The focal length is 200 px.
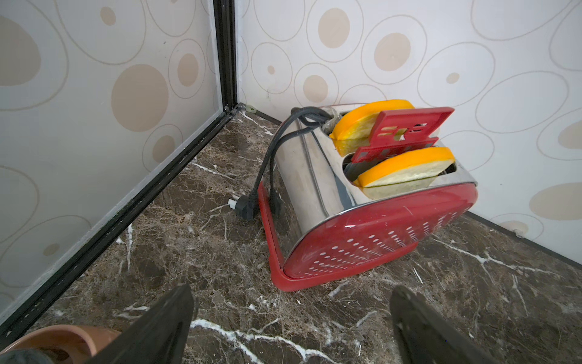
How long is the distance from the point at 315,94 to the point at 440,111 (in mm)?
315

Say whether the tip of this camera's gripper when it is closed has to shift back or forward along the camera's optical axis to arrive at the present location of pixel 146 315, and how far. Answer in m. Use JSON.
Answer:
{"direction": "back", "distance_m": 0.020}

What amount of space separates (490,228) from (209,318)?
23.63 inches

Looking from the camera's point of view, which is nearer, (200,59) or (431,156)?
(431,156)

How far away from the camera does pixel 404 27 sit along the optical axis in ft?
1.087

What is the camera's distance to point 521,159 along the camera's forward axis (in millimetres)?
393

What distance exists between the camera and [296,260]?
0.235 meters

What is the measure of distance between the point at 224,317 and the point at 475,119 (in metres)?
0.532

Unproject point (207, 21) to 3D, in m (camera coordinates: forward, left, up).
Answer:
(0.403, 0.161, 0.299)

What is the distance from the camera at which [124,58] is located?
11.32 inches

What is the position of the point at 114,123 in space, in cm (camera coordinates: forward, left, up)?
(31.2, 26.8, 8.3)

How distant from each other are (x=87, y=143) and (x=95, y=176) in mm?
56

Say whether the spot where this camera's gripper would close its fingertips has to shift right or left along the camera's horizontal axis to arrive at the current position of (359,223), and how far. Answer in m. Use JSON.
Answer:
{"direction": "right", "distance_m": 0.064}

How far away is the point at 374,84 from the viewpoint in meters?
0.406

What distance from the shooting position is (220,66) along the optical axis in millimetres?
477

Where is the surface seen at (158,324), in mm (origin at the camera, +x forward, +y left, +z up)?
(73, 47, -48)

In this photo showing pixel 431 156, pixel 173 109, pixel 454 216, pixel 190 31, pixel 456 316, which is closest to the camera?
pixel 431 156

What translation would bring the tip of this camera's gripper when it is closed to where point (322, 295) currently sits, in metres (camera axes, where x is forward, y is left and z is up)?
(0.222, -0.053, -0.117)

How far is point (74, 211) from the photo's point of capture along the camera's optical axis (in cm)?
30.8

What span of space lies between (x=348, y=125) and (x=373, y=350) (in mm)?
299

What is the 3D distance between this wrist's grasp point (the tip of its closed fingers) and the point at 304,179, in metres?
0.131

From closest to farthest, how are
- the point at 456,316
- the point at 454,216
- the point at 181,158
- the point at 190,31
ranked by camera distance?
the point at 454,216 < the point at 456,316 < the point at 190,31 < the point at 181,158

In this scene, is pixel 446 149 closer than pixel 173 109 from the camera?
Yes

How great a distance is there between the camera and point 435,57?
13.47 inches

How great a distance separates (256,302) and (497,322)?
0.411 m

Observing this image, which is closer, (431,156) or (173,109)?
(431,156)

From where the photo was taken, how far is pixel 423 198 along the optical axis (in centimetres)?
20.3
